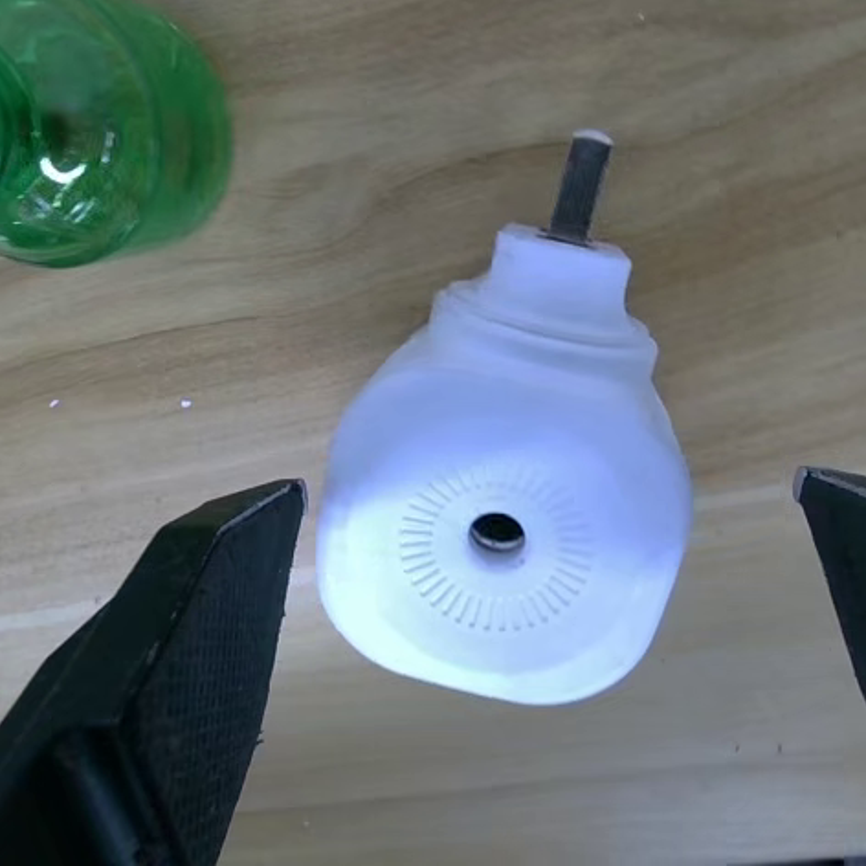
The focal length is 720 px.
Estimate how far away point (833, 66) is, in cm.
11.4
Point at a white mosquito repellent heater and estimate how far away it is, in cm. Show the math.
Pixel: (505, 516)
Edges: (368, 385), (674, 437)
Apparent span = √((674 - 368)² + (437 - 385)²) = 310 px
Actual span ≈ 4.4 cm
Distance from the camera = focal length × actual span / apparent span = 720 × 4.4 / 310 = 10.2 cm
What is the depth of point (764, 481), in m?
0.140
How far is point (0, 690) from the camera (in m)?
0.182
